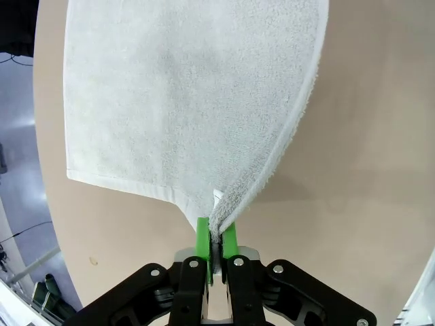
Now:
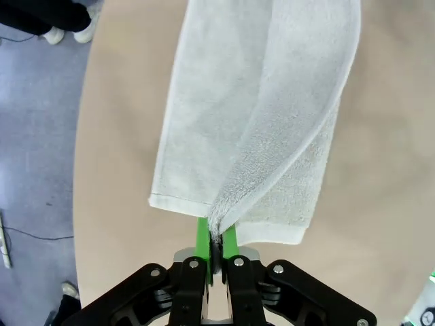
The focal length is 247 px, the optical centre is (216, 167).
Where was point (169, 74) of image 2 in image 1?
[62, 85]
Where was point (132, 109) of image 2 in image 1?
[52, 113]
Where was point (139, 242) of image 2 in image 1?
[74, 206]
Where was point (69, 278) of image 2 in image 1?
hidden
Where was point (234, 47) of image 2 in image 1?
[87, 51]
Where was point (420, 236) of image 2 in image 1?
[372, 208]
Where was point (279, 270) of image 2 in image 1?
on the gripper
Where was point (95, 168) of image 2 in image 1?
[46, 156]
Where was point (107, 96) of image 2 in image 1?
[42, 108]
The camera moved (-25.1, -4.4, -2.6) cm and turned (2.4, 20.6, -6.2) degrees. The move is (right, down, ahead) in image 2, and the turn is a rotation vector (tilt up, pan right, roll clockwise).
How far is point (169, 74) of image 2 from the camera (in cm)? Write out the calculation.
Same point in image 1: (62, 85)
Lens distortion: too large to triangulate
Depth ~ 22.9 cm
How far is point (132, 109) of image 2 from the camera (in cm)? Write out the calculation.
Same point in image 1: (52, 113)
Lens distortion: too large to triangulate
Depth ~ 23.6 cm
